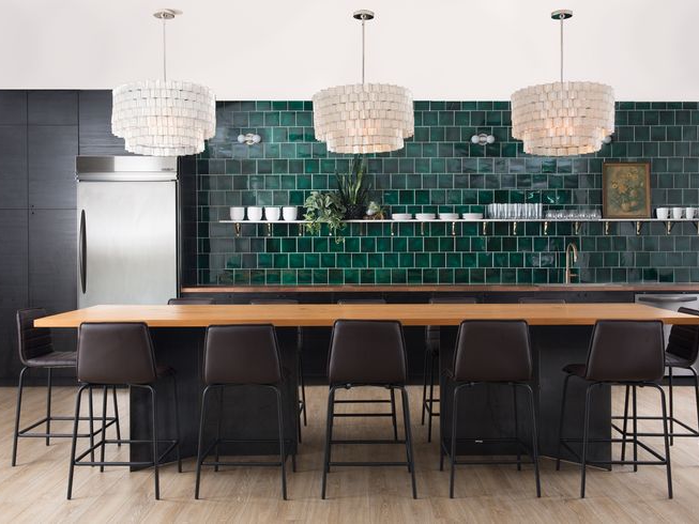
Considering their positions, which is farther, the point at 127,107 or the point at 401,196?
the point at 401,196

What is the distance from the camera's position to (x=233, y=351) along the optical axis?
10.8 feet

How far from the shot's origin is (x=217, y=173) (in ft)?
23.2

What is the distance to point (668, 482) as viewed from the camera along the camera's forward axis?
3.32 meters

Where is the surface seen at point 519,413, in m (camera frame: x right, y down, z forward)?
(1.02, 0.91, 3.93)

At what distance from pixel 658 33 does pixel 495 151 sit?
6.14ft

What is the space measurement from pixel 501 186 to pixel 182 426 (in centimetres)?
439

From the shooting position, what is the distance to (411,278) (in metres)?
7.02

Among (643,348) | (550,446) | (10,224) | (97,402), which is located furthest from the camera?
(10,224)

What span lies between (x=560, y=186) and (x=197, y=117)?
4.37 meters

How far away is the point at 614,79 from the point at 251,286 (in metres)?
4.10

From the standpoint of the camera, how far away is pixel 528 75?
6.32 m

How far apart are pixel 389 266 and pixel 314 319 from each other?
354 centimetres

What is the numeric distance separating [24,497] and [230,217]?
3971 mm

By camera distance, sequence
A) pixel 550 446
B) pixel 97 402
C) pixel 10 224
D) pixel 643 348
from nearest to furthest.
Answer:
pixel 643 348 < pixel 550 446 < pixel 97 402 < pixel 10 224

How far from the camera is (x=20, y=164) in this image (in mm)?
6411

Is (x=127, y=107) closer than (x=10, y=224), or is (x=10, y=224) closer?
(x=127, y=107)

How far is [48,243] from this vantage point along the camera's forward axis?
642 cm

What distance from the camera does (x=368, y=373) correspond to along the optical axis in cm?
332

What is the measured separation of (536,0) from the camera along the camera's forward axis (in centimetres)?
566

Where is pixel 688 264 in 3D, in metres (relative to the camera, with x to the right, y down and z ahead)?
(3.58, 0.03, 6.87)

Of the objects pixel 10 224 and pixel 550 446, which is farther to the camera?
pixel 10 224

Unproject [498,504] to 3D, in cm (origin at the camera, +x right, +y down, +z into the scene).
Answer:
(75, 122, 328)
